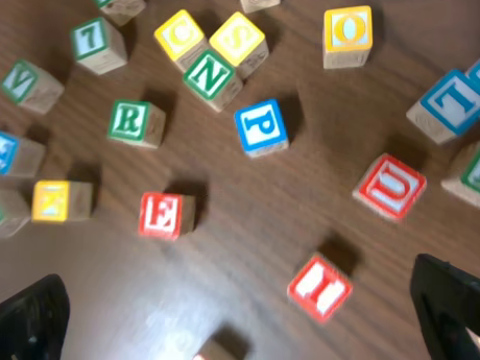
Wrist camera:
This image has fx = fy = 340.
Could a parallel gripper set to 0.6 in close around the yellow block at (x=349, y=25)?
no
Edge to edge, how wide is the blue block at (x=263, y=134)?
1.1 in
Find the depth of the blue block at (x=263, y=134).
8.9 in
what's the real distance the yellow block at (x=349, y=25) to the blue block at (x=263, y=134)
3.5 in
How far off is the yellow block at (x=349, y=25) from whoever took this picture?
8.6 in
